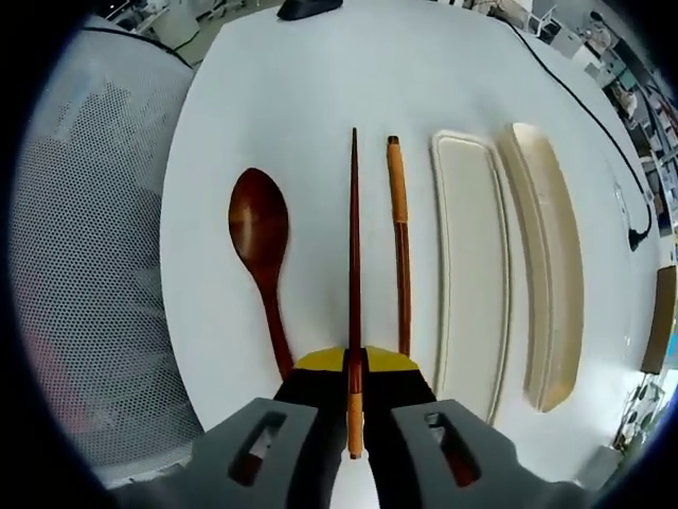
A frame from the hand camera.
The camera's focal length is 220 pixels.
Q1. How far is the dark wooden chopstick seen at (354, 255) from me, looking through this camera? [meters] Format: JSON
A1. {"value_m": 0.131}

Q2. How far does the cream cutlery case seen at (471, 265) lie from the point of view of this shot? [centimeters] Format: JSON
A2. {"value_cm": 13.1}

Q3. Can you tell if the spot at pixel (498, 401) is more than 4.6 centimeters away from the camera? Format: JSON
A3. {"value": true}

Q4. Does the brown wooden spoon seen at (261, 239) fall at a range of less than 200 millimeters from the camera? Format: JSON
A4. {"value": true}

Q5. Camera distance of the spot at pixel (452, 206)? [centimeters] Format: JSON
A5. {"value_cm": 13.7}

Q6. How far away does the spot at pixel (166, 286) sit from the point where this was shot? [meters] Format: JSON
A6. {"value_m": 0.129}

